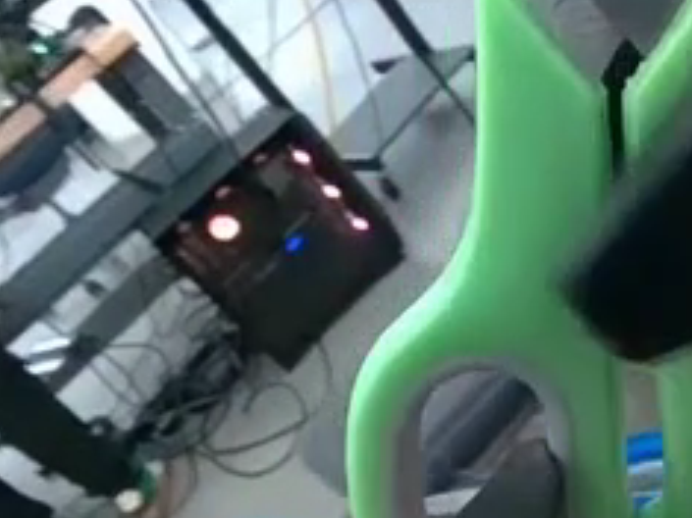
Need depth of the spot at pixel x=611, y=145 from the camera. Roughly is fine.
=> 0.1 m from the camera.
Tell me how far into the scene the scissors seen at x=519, y=210 sits, measured from the camera. Roughly is fine.
=> The depth is 0.1 m.
